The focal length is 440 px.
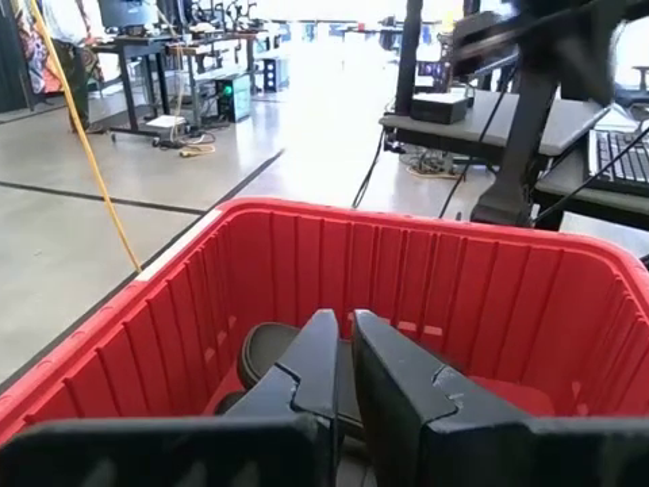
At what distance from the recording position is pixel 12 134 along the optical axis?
166.30 inches

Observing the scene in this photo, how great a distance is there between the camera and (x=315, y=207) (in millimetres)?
510

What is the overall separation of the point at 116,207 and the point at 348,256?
2710 millimetres

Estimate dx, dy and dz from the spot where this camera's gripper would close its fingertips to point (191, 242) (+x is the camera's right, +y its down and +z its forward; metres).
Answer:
(-0.139, -0.021, 0.325)

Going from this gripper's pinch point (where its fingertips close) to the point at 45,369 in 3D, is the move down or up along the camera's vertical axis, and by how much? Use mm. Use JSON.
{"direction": "down", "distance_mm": 64}

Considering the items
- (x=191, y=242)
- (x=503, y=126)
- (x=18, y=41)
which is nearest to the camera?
(x=191, y=242)

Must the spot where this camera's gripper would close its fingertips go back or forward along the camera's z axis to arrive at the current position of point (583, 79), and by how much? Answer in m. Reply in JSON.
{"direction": "forward", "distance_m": 0.239}

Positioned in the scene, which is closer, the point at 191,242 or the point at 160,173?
the point at 191,242

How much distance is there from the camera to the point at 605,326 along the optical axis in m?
0.41

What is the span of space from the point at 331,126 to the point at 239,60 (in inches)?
56.51

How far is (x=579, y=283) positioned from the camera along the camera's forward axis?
17.63 inches

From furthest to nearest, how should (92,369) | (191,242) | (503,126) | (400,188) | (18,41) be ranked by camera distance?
(18,41)
(400,188)
(503,126)
(191,242)
(92,369)

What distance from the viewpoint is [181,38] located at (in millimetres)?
3836

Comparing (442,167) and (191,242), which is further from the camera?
(442,167)

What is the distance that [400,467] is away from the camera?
7.1 centimetres

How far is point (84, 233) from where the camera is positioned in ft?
8.36

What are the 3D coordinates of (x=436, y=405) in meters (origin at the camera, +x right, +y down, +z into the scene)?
(0.016, 0.023, 0.062)

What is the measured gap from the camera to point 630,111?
3810 mm

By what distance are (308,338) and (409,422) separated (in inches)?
1.07

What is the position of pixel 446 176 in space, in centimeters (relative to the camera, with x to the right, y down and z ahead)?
(92.5, -50.9, 337.5)

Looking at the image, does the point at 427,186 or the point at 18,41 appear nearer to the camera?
the point at 427,186

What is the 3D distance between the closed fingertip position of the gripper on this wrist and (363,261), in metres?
0.40

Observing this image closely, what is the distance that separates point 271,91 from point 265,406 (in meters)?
5.79

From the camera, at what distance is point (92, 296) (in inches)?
79.32

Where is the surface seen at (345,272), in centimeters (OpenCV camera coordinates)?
(2.4, 3.5, 52.3)

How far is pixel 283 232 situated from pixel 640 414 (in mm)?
369

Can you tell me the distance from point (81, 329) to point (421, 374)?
0.32m
